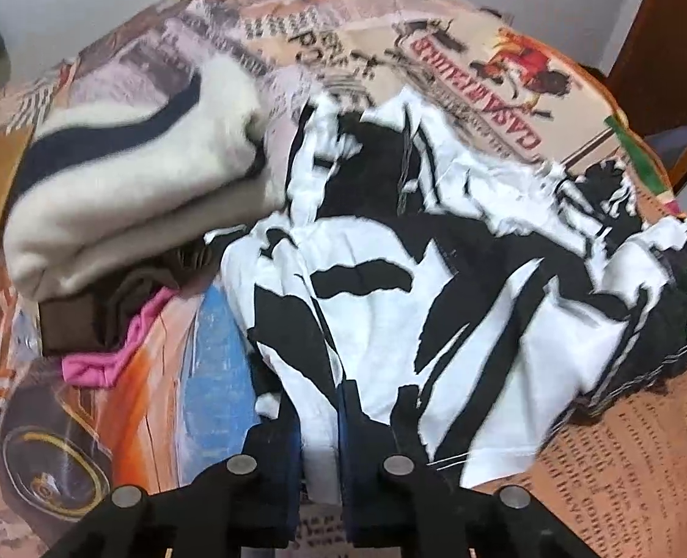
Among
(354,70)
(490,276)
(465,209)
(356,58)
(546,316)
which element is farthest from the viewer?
(356,58)

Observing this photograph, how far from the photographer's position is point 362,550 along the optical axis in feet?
0.403

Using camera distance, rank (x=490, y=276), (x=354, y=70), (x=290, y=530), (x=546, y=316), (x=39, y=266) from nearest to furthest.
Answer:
(x=290, y=530) < (x=546, y=316) < (x=490, y=276) < (x=39, y=266) < (x=354, y=70)

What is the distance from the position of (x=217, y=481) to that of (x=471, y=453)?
104mm

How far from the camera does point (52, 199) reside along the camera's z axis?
188mm

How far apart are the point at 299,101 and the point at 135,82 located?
0.978ft

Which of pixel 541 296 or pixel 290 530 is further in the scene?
pixel 541 296

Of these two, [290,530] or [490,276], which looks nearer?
[290,530]

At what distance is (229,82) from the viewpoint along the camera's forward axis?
0.741 ft

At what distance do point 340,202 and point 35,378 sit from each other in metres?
0.279

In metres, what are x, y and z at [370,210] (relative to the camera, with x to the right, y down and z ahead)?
(0.018, -0.046, 0.249)

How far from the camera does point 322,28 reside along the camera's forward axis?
1.575 feet

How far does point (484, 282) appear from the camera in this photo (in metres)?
0.158

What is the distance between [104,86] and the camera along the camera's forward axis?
0.408 meters

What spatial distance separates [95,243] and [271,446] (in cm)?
21.7

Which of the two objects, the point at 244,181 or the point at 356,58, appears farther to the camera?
the point at 356,58

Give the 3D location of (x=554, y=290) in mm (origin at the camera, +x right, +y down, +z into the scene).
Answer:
(94, 4, 147)

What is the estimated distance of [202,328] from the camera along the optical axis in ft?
0.668

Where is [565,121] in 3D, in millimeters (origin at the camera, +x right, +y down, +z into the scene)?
(307, -219, 418)

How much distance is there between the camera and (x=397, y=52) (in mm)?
494

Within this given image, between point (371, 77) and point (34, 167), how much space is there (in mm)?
346

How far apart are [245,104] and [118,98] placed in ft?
1.183

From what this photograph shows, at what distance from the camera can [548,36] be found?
1486mm
